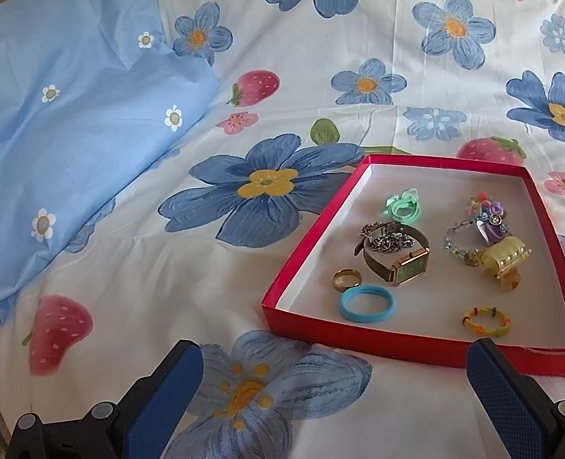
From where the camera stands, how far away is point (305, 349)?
0.612ft

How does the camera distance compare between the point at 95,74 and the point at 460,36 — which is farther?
the point at 95,74

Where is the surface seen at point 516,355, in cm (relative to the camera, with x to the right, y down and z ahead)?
(12.6, 6.9, 13.1)

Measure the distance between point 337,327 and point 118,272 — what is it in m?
0.253

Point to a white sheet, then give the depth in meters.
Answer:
[423, 80], 0.551 meters

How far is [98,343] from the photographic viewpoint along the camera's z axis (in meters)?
0.242

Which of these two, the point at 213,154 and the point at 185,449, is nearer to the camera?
the point at 185,449

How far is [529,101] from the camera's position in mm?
478

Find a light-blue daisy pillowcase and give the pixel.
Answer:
[43, 113]

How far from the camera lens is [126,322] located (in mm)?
258

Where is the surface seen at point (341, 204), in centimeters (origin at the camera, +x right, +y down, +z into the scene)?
(6.2, -2.7, 33.1)

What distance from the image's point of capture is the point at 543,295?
7.12 inches

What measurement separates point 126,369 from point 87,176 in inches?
13.58

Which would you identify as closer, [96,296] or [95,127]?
[96,296]

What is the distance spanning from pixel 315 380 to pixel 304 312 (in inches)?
3.02

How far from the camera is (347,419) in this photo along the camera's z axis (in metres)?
0.135

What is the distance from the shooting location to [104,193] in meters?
0.457

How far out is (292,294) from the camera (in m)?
0.241

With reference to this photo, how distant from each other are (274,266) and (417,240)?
0.419 ft
